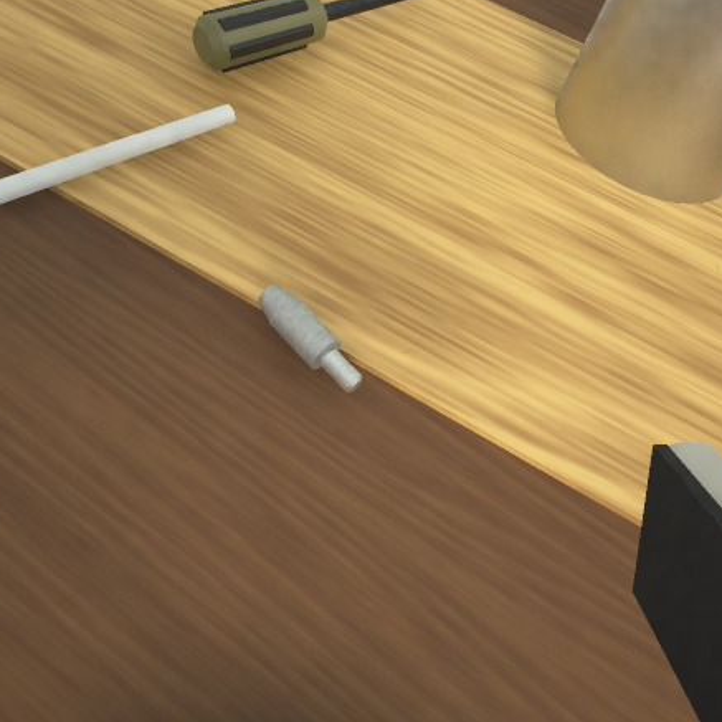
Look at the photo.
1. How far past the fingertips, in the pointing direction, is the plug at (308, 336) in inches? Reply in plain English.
For the fingertips to be even with the plug at (308, 336), the arm must advance 2.7 inches.
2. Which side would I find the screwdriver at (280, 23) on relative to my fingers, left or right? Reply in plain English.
To reach the screwdriver at (280, 23), the hand has to go left.
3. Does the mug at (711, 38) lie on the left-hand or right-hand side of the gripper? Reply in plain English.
For alignment with the mug at (711, 38), the direction of travel is right.
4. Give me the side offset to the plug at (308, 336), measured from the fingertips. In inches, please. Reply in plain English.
The lateral shift required before the jaws line up with the plug at (308, 336) is 0.3 inches left.
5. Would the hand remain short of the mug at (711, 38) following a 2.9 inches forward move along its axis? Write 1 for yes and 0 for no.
1
